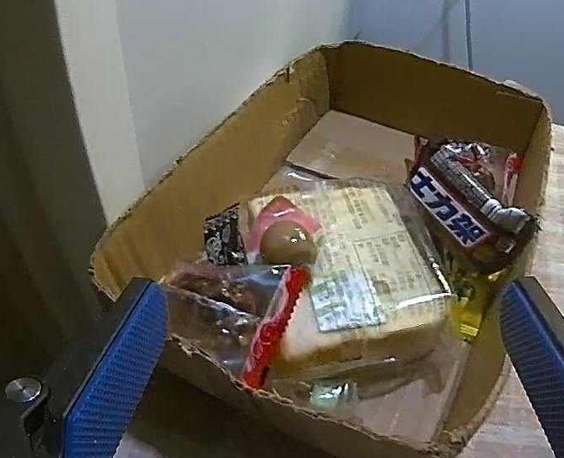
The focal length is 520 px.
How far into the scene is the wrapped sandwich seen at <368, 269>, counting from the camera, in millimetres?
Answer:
230
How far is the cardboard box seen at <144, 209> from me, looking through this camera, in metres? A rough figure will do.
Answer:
0.23
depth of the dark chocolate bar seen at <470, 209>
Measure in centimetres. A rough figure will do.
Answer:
24
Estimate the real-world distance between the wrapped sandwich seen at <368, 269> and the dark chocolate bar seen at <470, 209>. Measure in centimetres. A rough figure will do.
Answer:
6
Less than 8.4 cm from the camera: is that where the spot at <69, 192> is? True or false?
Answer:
false
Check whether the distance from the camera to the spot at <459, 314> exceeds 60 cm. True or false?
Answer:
false
